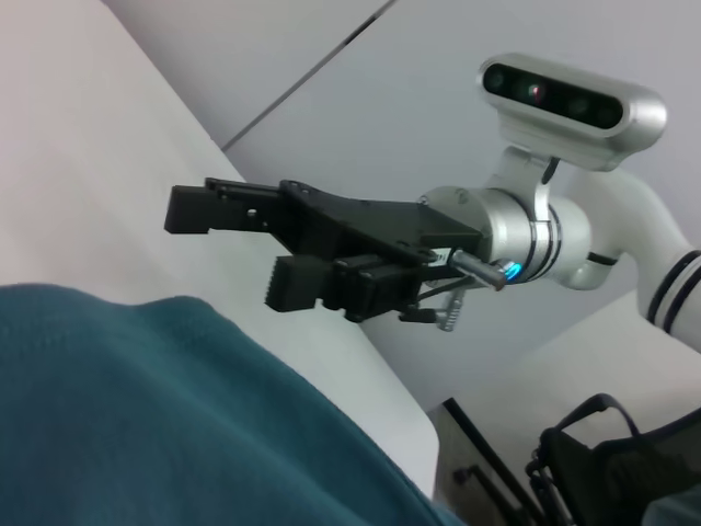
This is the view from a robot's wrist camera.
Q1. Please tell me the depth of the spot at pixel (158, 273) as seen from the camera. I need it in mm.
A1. 477 millimeters

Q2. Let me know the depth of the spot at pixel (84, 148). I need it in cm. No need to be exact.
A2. 50 centimeters

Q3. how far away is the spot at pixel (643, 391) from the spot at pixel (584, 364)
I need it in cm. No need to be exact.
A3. 25 centimeters

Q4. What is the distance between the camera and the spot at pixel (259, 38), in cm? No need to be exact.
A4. 69 centimeters

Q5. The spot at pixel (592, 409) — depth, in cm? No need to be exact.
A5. 229 centimeters

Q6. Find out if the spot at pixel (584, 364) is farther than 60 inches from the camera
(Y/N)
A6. Y

